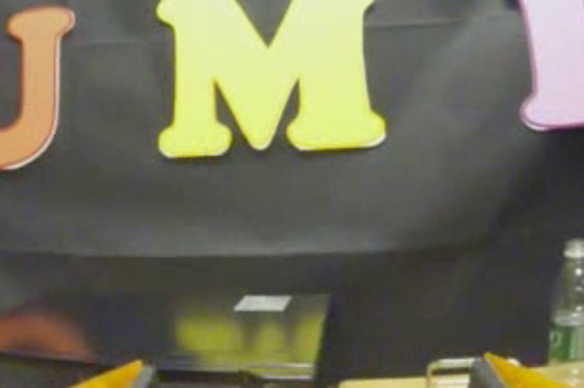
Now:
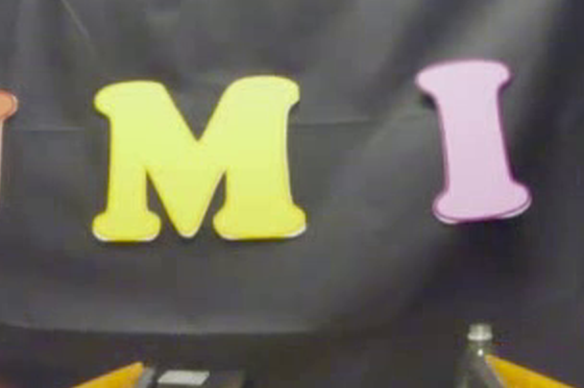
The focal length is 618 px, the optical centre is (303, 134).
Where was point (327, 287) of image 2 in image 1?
[412, 199]
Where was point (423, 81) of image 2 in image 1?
out of view
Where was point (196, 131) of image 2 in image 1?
[266, 37]
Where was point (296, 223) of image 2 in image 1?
[376, 131]
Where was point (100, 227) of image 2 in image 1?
[167, 143]
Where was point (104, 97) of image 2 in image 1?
[166, 5]
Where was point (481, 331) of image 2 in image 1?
[578, 247]
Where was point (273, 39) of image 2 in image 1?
out of view
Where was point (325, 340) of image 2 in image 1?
[410, 259]
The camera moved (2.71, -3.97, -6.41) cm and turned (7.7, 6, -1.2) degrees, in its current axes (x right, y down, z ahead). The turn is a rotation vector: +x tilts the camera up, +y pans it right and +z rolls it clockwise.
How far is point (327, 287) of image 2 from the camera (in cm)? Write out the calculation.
In image 1: (412, 199)
Lens distortion: too large to triangulate
Estimated depth ≈ 98.3 cm
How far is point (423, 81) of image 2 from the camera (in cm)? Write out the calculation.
In image 1: out of view, so can't triangulate
Estimated depth ≈ 105.4 cm
